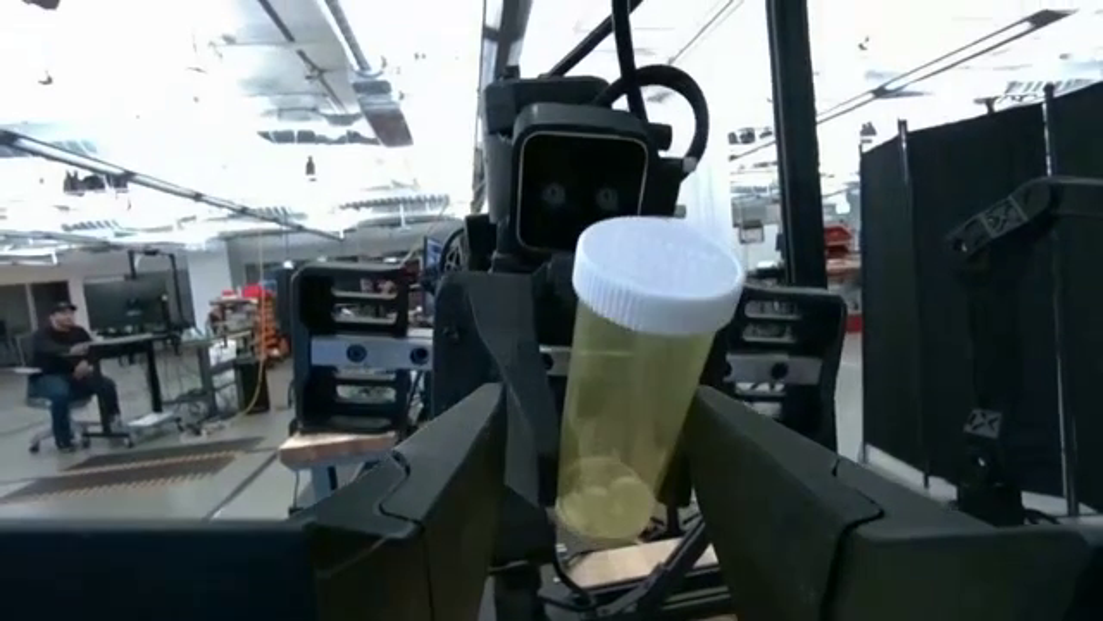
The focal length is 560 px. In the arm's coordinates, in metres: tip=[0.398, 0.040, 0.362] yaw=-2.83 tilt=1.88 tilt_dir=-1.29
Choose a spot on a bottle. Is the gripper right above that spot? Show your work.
Bottle: at (629, 397)
Spot straight below the gripper: (615, 488)
Offset right in the picture ≈ 0.003 m
Offset up in the picture ≈ -0.017 m (measured in the arm's xy plane; from this camera angle, the point appears above the landing spot)
Picture right, in the arm's axes = (cos(yaw), sin(yaw)) = (cos(-2.83), sin(-2.83)) = (-0.952, -0.307)
Picture up, in the arm's axes = (-sin(yaw), cos(yaw)) = (0.307, -0.952)
Move = offset right * picture right + offset up * picture up = 0.003 * (-0.952, -0.307) + (-0.017) * (0.307, -0.952) = (-0.008, 0.015) m
Goal = tip + move = (0.398, 0.040) + (-0.008, 0.015) = (0.390, 0.055) m
Distance to move = sqrt((-0.008)^2 + 0.015^2) = 0.017 m
Lined up (within 0.02 m)? 0.017 < 0.02, so yes
